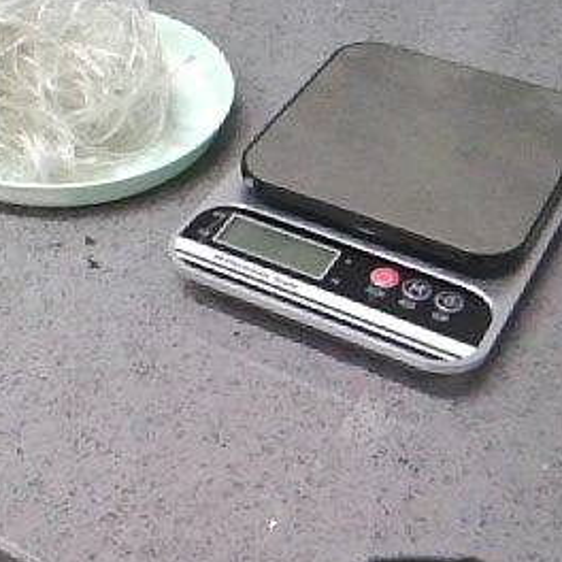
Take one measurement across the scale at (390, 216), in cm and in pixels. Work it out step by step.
True size ≈ 14.1 cm
Opposite edges: (256, 138), (543, 252)
Size in pixels = √((543 - 256)² + (252 - 138)²) = 309 px
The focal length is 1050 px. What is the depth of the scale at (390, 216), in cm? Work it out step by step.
Depth = focal length × true size / size in pixels = 1050 × 14.1 / 309 = 47.9 cm
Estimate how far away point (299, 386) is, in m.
0.439
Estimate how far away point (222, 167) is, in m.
0.548
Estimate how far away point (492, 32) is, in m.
0.643
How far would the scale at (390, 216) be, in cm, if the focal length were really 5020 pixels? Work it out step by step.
Depth = focal length × true size / size in pixels = 5020 × 14.1 / 309 = 229.1 cm
